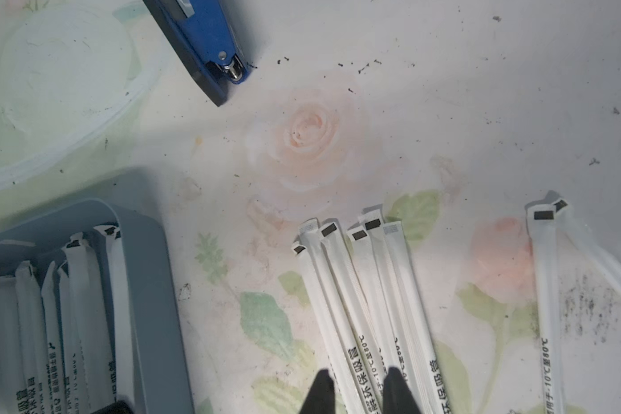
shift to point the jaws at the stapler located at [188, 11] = left: 0.120 m and up: 0.110 m
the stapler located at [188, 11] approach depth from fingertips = 0.191 m
